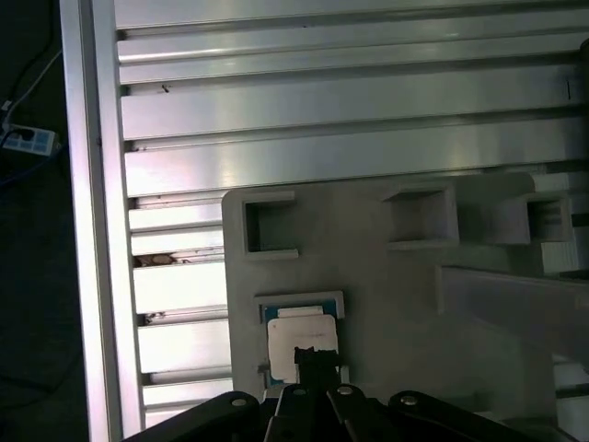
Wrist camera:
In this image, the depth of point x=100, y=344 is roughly 0.244m.
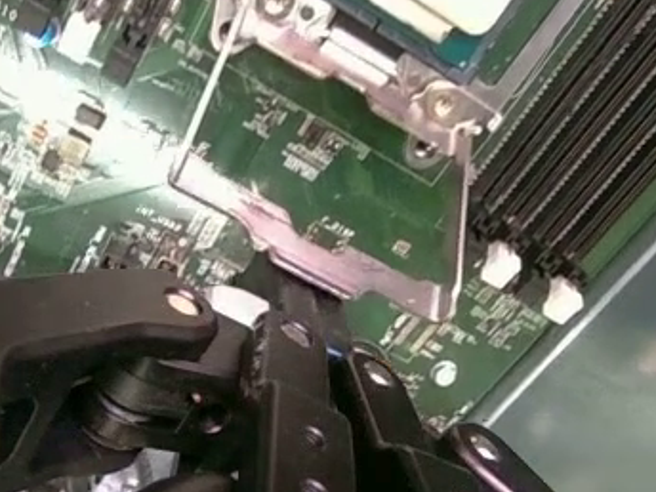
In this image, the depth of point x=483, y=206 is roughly 0.202m.
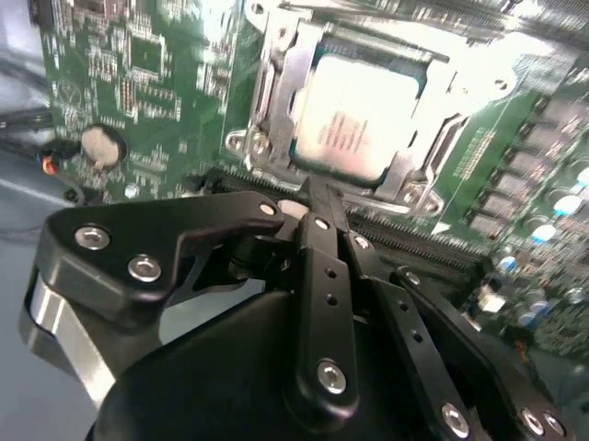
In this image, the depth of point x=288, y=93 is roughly 0.146m.
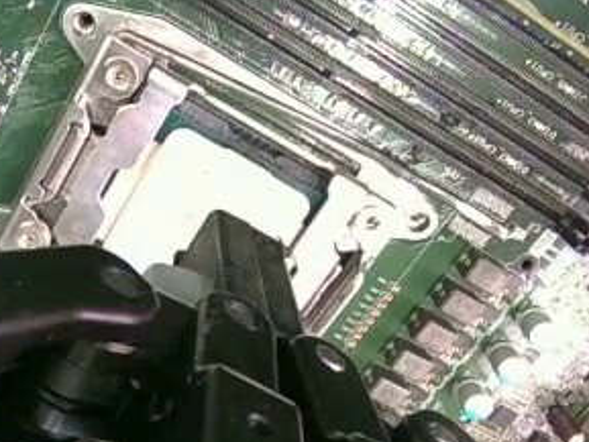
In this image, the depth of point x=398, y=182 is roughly 0.205m.
